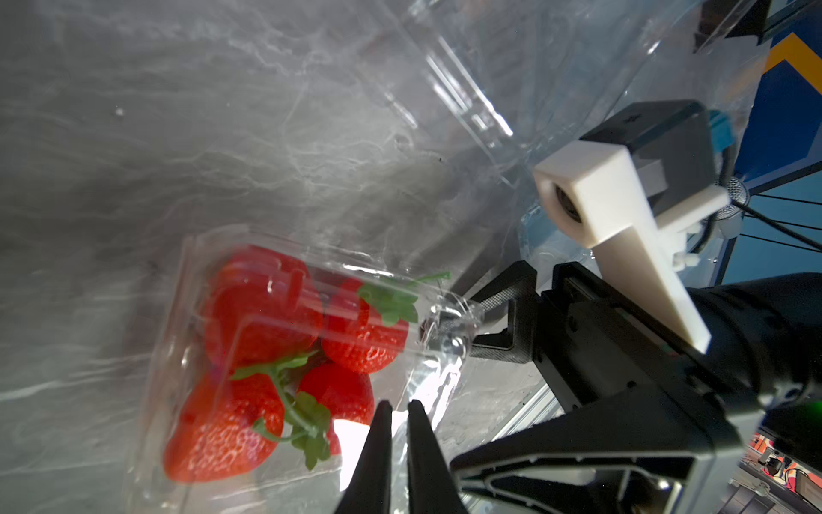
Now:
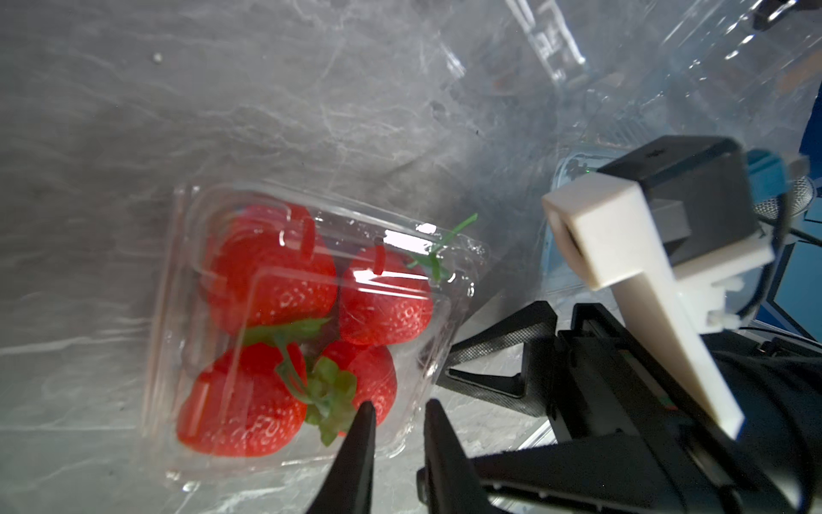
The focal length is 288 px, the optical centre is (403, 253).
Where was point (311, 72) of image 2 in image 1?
[276, 115]
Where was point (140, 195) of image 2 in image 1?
[107, 243]
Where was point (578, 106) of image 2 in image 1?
[534, 130]
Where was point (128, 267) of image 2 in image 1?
[97, 312]
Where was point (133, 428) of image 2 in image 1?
[110, 462]
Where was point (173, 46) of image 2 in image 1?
[134, 100]
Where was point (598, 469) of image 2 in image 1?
moved
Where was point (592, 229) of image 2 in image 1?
moved
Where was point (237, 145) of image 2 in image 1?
[204, 188]
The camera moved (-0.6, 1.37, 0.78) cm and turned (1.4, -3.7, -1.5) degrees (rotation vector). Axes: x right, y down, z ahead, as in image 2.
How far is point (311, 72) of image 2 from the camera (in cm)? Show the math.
In image 1: (276, 115)
Lens distortion: small, but non-square pixels can throw off triangulation
Depth: about 9.9 cm
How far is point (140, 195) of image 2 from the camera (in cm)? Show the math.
In image 1: (107, 243)
Lens distortion: small
Without the rotation = (107, 243) rotated by (-1.4, 3.7, 1.5) degrees = (143, 243)
Disparity in y = 243 - 195 = 48 px
Pixels from centre = 243 - 253 = -10 px
Depth = (focal length * move down - pixels from centre * move ahead) / disparity = (288 * 1.37 - (-10) * 0.78) / 48 = (394.56 - (-7.8)) / 48 = 402.36 / 48 = 8.4 cm
